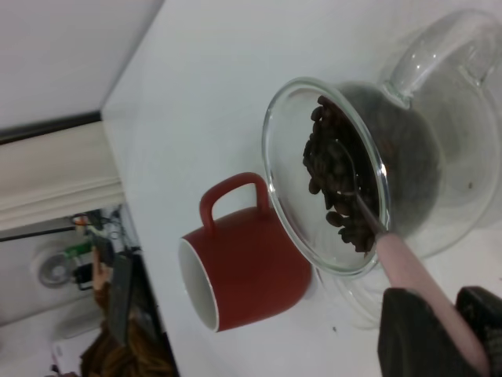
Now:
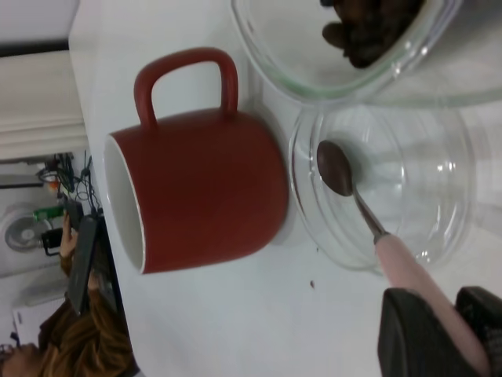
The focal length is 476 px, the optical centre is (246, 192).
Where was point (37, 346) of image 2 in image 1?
[79, 375]
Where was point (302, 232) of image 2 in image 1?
[323, 290]
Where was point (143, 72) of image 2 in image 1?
[205, 196]
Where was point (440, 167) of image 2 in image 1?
hidden
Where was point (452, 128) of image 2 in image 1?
[407, 240]
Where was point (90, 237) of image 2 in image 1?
[126, 274]
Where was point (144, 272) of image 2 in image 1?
[217, 331]
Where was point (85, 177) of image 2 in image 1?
[116, 219]
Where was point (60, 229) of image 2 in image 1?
[90, 264]
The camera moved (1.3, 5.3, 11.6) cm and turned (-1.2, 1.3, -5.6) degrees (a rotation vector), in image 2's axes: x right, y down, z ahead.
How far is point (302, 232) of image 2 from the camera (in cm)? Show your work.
Match in image 1: (323, 290)
Lens distortion: small
Corrected for the turn = (323, 290) rotated by (1.2, -1.3, 5.6) degrees = (302, 286)
Parallax in y = 286 − 232 = 54 px
Pixels from centre = 286 − 192 = 94 px
Depth = (focal length × move down − pixels from centre × move ahead) ÷ parallax = (476 × 5.3 − 94 × 11.6) ÷ 54 = (2522.8 − 1090.4) ÷ 54 = 1432.4 ÷ 54 = 26.5 cm
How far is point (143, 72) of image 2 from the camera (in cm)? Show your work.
Match in image 1: (205, 196)
Lens distortion: small
Corrected for the turn = (205, 196) rotated by (1.2, -1.3, 5.6) degrees = (194, 181)
Parallax in y = 181 − 72 = 109 px
Pixels from centre = 181 − 192 = -11 px
Depth = (focal length × move down − pixels from centre × move ahead) ÷ parallax = (476 × 5.3 − (-11) × 11.6) ÷ 109 = (2522.8 − (-127.6)) ÷ 109 = 2650.4 ÷ 109 = 24.3 cm
